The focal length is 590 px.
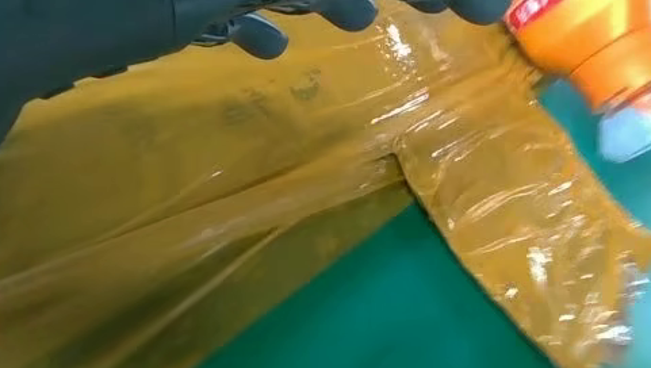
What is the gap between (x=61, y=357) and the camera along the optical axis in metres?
0.149

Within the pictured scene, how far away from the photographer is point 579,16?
288 millimetres

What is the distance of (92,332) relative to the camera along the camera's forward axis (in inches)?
6.11

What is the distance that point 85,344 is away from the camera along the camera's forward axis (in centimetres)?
15.4
